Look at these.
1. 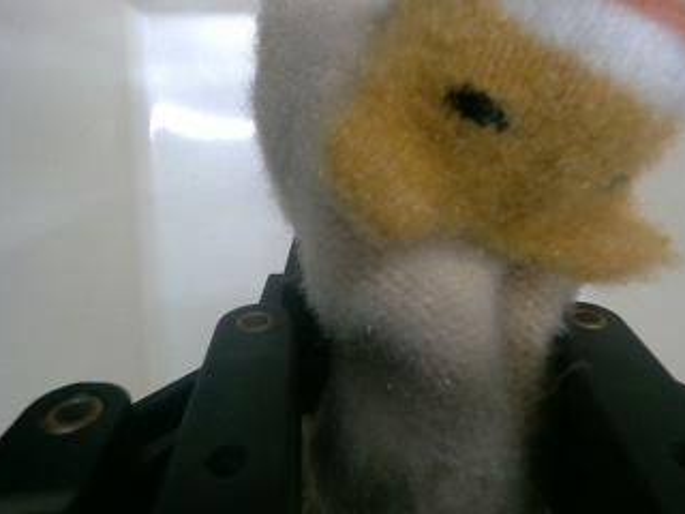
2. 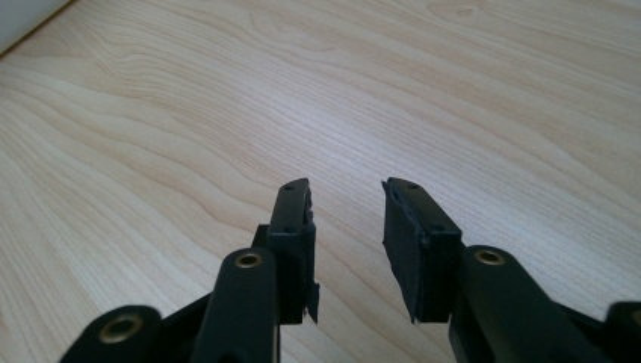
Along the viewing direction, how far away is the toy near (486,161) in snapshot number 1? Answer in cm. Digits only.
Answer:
5.8
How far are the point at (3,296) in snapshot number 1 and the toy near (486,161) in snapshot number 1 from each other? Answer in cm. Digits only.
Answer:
18.5
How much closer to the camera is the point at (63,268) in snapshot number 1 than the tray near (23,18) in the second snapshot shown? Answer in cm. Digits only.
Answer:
8.9
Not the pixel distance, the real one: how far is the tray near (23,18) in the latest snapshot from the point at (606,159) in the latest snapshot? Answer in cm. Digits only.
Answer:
41.3
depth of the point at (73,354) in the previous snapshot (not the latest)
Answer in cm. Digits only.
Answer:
17.8
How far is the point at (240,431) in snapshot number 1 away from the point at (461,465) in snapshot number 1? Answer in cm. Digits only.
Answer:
3.3
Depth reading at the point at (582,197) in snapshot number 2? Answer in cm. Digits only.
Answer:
14.7
